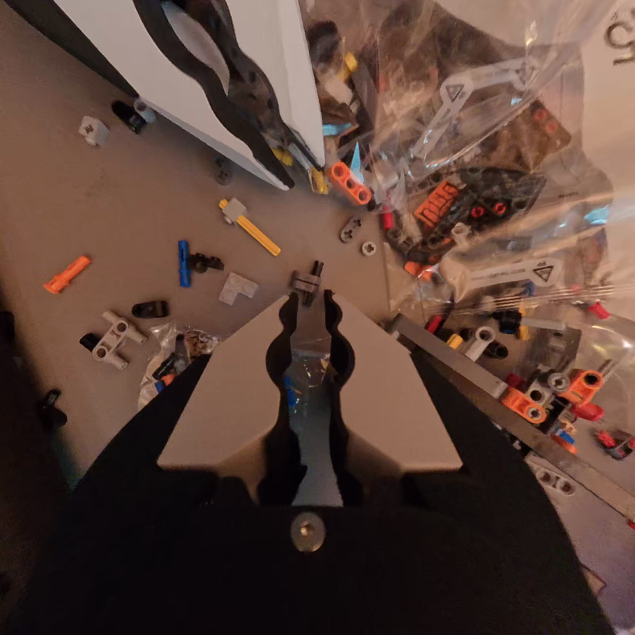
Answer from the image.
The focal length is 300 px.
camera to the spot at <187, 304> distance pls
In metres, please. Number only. 0.157
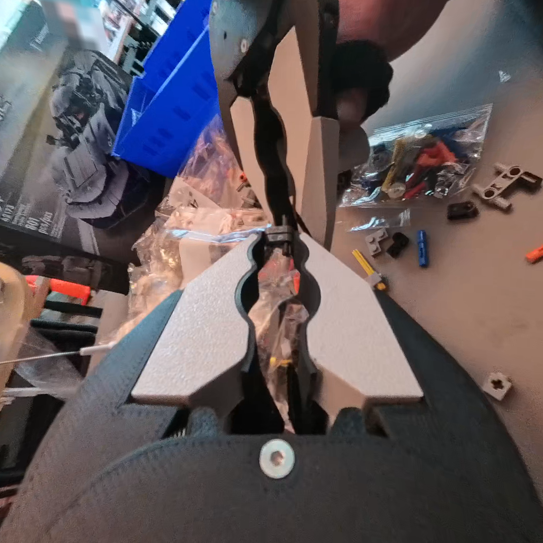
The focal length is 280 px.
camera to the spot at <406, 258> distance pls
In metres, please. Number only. 0.185
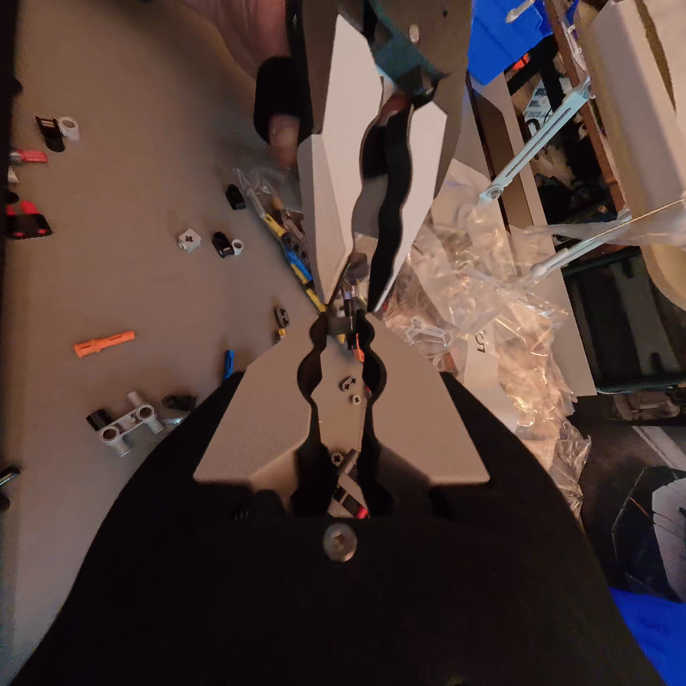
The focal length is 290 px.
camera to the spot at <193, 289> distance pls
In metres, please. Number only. 0.177
